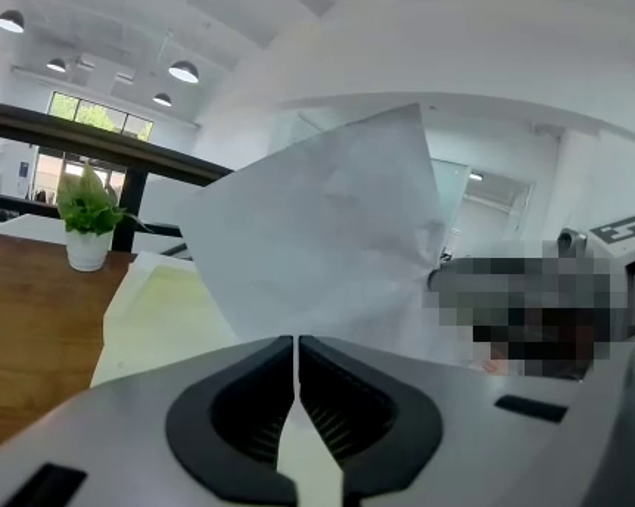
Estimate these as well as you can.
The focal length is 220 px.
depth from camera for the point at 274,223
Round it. Approx. 14 centimeters
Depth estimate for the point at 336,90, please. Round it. Approx. 215 centimeters
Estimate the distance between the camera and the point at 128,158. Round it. Approx. 41 centimeters
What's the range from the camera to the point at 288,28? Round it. Approx. 265 centimeters
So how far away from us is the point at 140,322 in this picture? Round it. Approx. 30 centimeters
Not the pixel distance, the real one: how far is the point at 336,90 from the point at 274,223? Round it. Approx. 272 centimeters
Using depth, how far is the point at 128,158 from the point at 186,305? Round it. Approx. 40 centimeters
